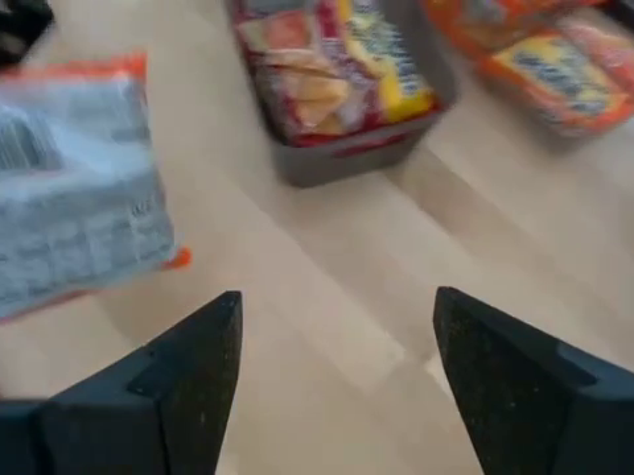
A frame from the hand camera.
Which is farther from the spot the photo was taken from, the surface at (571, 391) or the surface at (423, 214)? the surface at (423, 214)
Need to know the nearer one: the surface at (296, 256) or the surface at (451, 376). the surface at (451, 376)
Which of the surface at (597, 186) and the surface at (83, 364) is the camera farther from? the surface at (597, 186)
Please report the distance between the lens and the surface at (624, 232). 0.362 m
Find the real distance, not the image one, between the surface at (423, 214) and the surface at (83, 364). 0.285 m
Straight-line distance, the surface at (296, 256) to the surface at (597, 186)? 0.265 m
